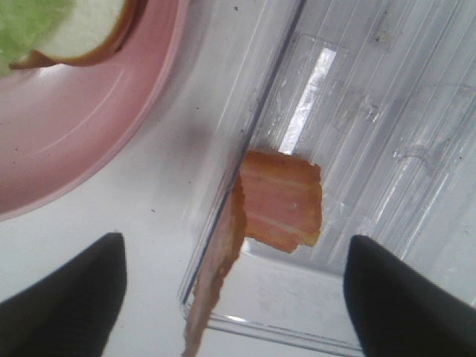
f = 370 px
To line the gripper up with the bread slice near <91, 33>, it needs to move 5.1 centimeters left.
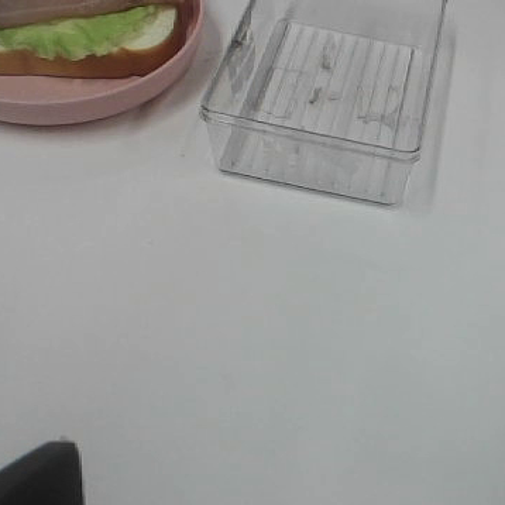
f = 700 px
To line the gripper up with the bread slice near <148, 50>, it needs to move 12.8 centimeters left.
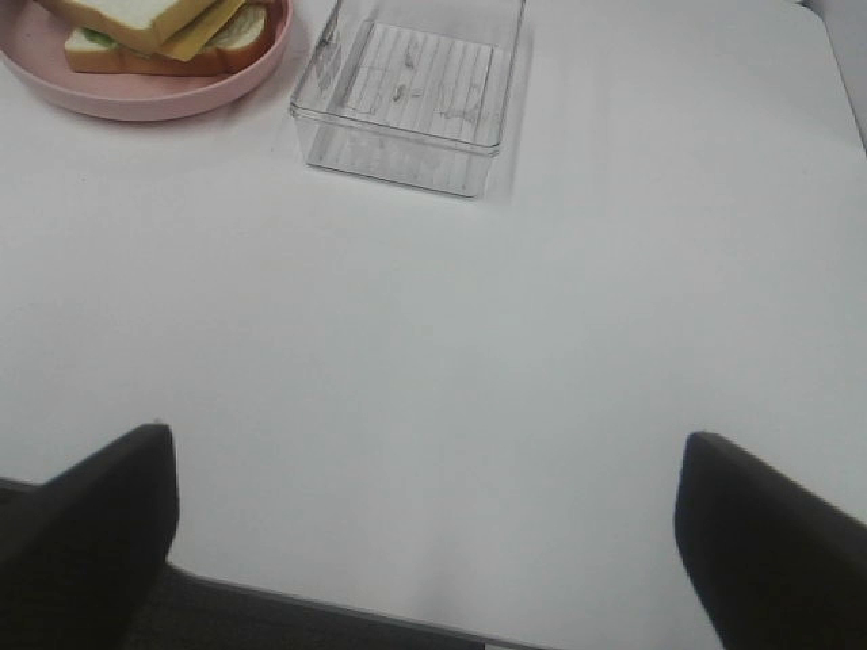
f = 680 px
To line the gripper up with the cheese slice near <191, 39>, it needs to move 15.6 centimeters left.
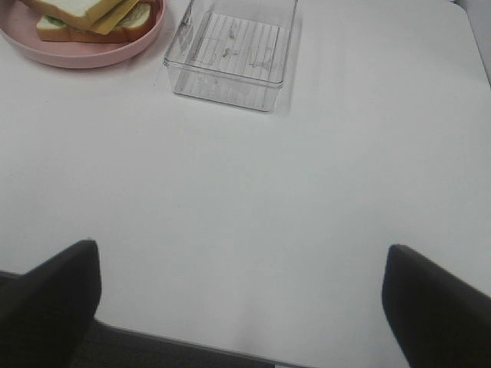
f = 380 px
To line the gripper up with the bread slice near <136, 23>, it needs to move 12.5 centimeters left.
